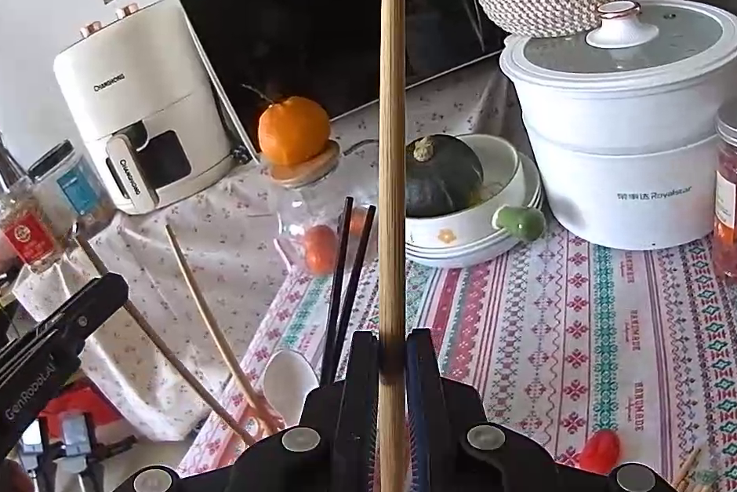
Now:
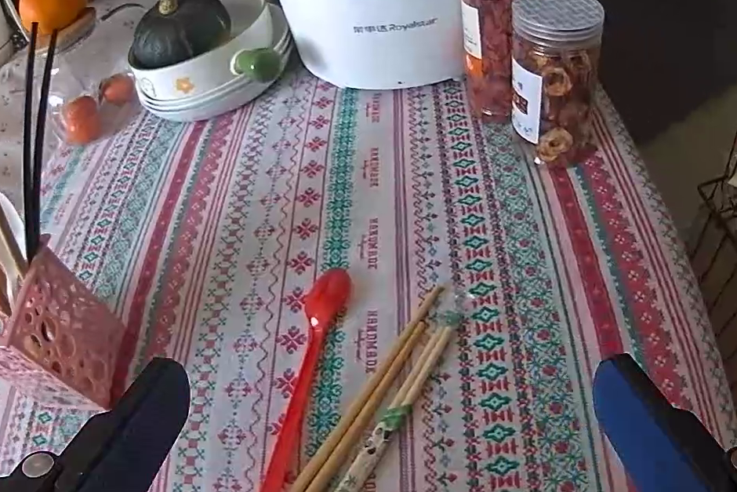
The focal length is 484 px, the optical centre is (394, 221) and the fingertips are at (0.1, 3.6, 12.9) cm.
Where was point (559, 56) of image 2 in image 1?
out of view
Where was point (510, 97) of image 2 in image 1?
out of view
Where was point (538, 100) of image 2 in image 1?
out of view
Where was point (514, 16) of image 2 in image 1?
out of view
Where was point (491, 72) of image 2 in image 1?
out of view
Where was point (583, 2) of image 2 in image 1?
out of view
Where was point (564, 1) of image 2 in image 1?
out of view
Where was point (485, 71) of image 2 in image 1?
[736, 240]
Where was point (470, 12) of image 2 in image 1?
[726, 185]
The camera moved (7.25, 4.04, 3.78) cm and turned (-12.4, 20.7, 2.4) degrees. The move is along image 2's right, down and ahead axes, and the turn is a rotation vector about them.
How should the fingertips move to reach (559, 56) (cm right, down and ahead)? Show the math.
Same point in image 1: out of view, so can't triangulate
Estimated depth: about 26.2 cm
Right of the camera: about 9.7 cm
Down from the camera: about -9.8 cm
Offset = (right, down, depth) - fingertips = (9.7, -9.8, 26.2) - (0.1, 3.6, 12.9) = (9.6, -13.4, 13.3) cm
Would closing now pinch that exact spot? no
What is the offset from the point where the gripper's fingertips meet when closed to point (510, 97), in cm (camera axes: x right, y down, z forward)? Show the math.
Same point in image 1: out of view, so can't triangulate
Estimated depth: about 34.9 cm
Right of the camera: about 8.8 cm
Down from the camera: about -9.3 cm
Offset = (right, down, depth) - fingertips = (8.8, -9.3, 34.9) - (0.1, 3.6, 12.9) = (8.7, -12.9, 22.0) cm
Would closing now pinch that exact spot? no
